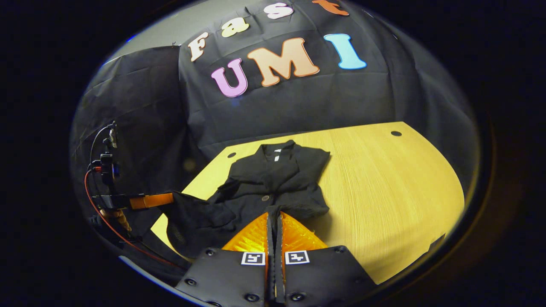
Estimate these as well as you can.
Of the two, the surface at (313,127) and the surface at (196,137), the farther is the surface at (196,137).
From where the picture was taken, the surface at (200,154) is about 1194 mm away.
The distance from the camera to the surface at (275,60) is 586 mm.
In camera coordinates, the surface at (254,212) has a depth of 318 mm.
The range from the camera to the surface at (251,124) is 922 mm.
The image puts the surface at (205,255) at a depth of 64 mm.
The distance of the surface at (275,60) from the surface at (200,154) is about 1069 mm.
